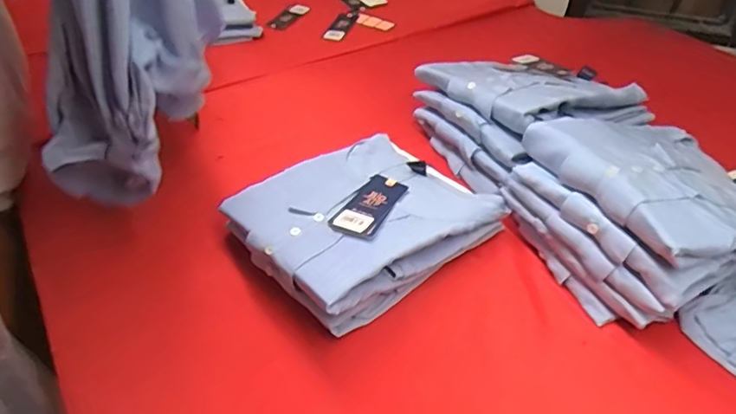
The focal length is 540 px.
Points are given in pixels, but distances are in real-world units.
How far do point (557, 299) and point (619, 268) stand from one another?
0.08 meters

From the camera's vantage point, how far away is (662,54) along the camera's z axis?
946mm

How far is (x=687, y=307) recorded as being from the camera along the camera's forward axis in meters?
0.56

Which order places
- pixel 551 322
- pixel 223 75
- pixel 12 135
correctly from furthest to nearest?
pixel 223 75, pixel 12 135, pixel 551 322

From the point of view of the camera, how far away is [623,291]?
0.53 m

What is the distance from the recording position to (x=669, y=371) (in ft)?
1.77

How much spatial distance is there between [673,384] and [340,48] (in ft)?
2.63

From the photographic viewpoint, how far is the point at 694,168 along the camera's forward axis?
1.958ft

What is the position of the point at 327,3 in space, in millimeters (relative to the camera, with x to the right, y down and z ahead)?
(-88, -444, 1184)

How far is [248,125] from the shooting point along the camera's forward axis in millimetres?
826

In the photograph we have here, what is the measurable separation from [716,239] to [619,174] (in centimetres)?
9.9

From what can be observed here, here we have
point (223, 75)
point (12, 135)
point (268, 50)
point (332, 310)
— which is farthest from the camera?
point (268, 50)

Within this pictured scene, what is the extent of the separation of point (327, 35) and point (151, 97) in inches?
26.22

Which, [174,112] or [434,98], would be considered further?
[434,98]

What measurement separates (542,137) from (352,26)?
66.4cm

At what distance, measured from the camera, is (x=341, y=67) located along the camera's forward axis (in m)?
1.02

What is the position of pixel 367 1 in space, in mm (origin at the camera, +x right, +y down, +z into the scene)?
(-1, -461, 1215)

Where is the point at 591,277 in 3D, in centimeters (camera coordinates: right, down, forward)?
(22.8, 7.2, 55.2)

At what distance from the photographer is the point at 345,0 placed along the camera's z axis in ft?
4.00

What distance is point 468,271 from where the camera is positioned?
0.62 m

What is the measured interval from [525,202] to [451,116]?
0.591 ft

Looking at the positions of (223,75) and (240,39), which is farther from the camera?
(240,39)

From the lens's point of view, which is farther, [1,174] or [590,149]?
[1,174]
